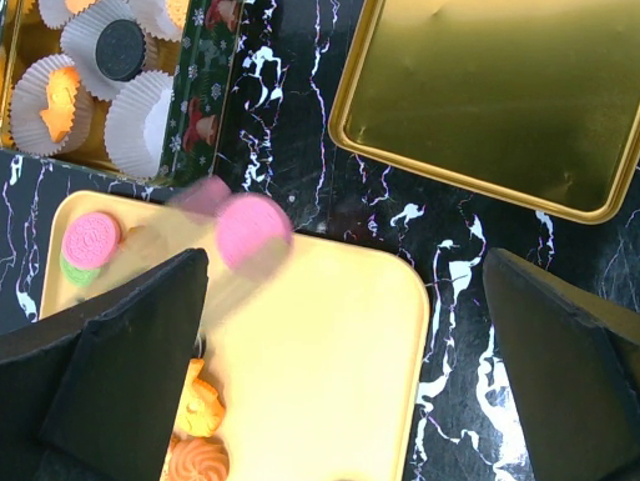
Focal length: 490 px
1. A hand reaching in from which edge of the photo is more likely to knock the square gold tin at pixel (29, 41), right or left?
Left.
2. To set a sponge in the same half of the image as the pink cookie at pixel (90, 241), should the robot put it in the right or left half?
Left.
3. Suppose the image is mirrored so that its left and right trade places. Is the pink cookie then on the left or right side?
Right.
